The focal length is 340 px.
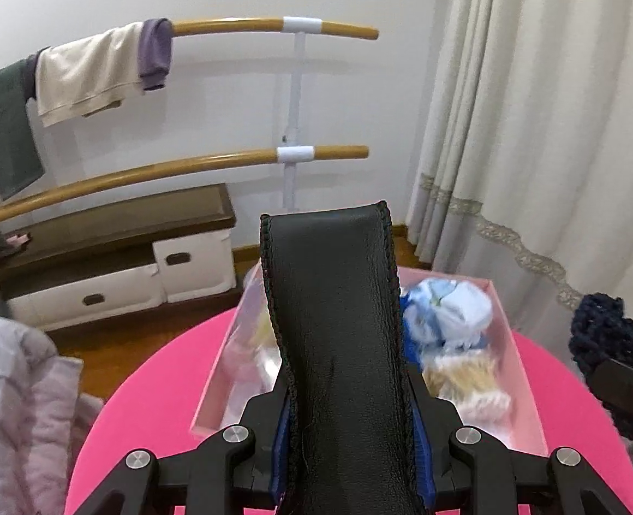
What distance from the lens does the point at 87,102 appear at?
30.71 inches

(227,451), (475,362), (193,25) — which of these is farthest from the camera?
(193,25)

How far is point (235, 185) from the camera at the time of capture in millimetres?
1500

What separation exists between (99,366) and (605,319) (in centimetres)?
151.9

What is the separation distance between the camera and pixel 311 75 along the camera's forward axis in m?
1.316

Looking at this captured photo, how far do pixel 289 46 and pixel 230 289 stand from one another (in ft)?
3.431

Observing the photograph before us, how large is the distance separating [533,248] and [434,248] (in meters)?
0.613

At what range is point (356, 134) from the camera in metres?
1.569

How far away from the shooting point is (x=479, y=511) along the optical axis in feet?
0.148

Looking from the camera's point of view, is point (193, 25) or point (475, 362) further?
point (193, 25)

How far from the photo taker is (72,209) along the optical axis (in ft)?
4.009

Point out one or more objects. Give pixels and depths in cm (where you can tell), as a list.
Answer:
- wooden two-bar rail (250,25): 87.6 cm
- wide black leather band (341,339)
- round pink table (146,404): 29.3 cm

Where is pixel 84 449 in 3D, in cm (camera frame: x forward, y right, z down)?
(23.8, -23.7, 18.0)

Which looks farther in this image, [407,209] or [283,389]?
[407,209]

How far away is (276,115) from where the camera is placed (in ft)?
4.538

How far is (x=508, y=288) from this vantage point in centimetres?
121.7

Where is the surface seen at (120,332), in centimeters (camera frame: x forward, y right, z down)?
(130.1, -87.3, 30.9)

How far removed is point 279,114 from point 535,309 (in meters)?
1.327
